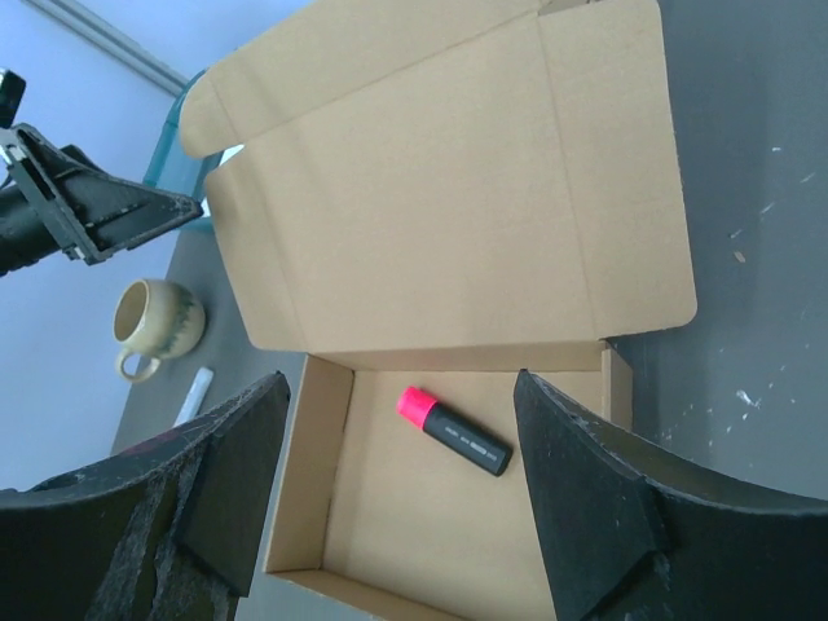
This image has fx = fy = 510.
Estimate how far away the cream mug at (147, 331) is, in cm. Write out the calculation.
Physical span ~ 11.1 cm
Edges: (114, 331), (202, 331)
Apparent span = 202 - 114 = 88 px
Distance = focal length * physical span / apparent span = 510 * 11.1 / 88 = 64.3 cm
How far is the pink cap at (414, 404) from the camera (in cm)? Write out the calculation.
Physical span ~ 2.5 cm
Edges: (407, 418), (422, 391)
Apparent span = sqrt((422 - 407)**2 + (418 - 391)**2) = 31 px
Distance = focal length * physical span / apparent span = 510 * 2.5 / 31 = 41.1 cm
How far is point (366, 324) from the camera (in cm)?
39.4
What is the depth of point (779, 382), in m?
0.288
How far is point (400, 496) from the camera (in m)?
0.417
